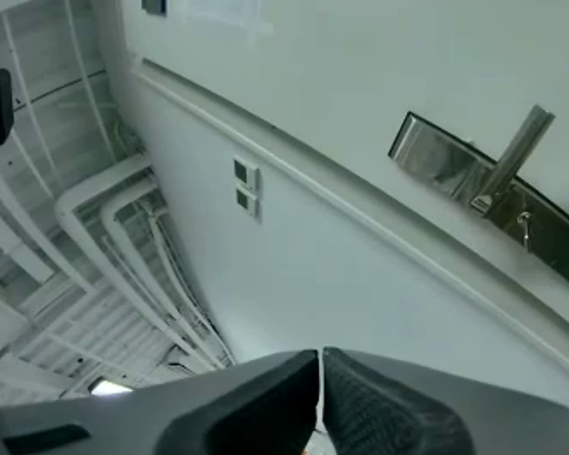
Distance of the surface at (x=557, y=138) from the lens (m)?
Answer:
0.224 m
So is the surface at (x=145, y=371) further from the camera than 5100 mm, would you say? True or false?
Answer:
false
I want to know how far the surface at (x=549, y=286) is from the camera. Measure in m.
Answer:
0.325 m
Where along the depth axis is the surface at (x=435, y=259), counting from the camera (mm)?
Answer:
508 mm
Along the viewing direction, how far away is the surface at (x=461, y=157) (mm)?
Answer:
336 mm
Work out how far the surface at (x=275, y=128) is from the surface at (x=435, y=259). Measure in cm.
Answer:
48.5 cm
